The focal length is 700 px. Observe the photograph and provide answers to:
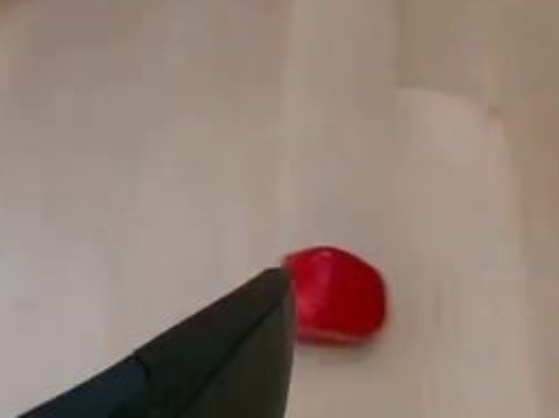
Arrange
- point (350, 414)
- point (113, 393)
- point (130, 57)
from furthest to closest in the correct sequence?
point (130, 57) → point (350, 414) → point (113, 393)

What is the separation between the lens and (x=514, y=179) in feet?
0.890

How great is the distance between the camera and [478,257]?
251 mm

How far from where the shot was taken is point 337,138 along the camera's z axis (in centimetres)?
26.6

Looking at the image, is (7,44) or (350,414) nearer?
(350,414)

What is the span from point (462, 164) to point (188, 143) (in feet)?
0.345

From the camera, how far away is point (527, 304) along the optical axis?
24.5cm

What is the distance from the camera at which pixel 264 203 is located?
9.71 inches

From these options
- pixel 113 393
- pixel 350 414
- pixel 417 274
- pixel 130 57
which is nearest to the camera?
pixel 113 393

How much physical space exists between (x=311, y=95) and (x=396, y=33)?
0.056 m

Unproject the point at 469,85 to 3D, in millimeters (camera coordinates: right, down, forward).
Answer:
(82, -54, 292)

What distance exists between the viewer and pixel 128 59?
0.875 ft

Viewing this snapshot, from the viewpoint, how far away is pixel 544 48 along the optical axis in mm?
311

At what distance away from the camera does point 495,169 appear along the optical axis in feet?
0.892

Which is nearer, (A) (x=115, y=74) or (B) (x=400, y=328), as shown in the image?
(B) (x=400, y=328)

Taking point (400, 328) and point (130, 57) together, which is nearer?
point (400, 328)

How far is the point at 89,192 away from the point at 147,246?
27 mm

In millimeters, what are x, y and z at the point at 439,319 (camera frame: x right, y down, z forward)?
(55, 38, 236)

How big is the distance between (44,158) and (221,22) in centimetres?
8.9

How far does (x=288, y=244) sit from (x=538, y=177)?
0.361 feet

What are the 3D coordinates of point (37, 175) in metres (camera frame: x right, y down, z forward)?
(-0.076, -0.011, 0.238)

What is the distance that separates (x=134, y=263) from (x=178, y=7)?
0.112 metres

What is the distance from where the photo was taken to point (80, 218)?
0.766 feet
